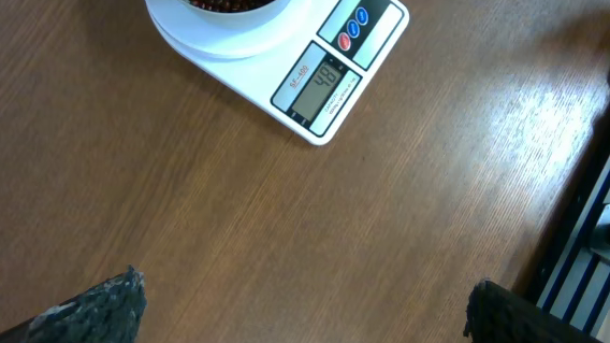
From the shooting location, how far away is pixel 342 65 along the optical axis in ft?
1.016

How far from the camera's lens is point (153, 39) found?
1.067 feet

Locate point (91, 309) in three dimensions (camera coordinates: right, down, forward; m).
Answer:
(-0.045, 0.029, 0.074)

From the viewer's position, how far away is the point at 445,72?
33.1 cm

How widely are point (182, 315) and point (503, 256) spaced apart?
0.298 metres

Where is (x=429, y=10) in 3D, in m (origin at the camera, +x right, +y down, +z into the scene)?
(0.121, -0.157, 0.335)

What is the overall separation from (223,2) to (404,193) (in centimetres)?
22.4

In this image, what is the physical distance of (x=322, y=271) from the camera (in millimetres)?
313

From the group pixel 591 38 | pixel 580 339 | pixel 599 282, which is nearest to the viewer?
pixel 580 339

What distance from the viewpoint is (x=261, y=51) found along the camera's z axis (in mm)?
295

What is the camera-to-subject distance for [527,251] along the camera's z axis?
0.322 m

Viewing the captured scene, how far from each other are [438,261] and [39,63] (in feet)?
1.340

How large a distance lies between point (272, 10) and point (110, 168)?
7.83 inches

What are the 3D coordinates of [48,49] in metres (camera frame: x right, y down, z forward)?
(-0.235, -0.111, 0.322)

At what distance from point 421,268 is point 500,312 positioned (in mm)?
247

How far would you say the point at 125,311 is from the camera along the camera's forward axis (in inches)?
3.41

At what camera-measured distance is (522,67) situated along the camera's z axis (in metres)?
0.334

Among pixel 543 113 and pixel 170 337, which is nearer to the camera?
pixel 170 337

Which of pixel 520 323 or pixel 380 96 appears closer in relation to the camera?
pixel 520 323

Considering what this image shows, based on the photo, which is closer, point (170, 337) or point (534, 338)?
point (534, 338)

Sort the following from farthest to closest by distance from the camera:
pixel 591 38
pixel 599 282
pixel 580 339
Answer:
pixel 591 38 → pixel 599 282 → pixel 580 339

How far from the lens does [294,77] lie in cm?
30.5

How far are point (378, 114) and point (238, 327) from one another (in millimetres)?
230
